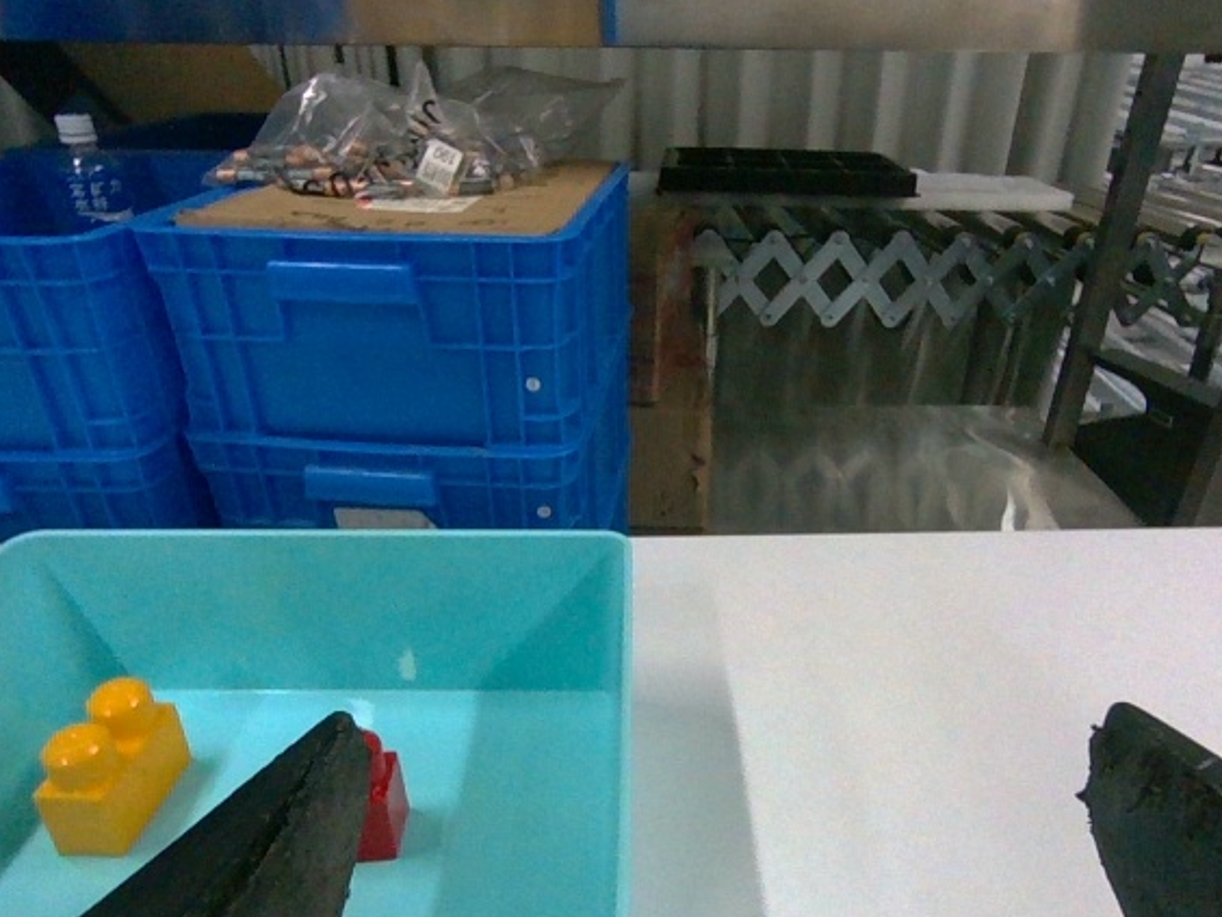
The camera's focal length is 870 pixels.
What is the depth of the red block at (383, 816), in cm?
37.9
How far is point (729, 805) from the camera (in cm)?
42.7
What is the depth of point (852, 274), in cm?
152.0
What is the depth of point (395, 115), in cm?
79.2
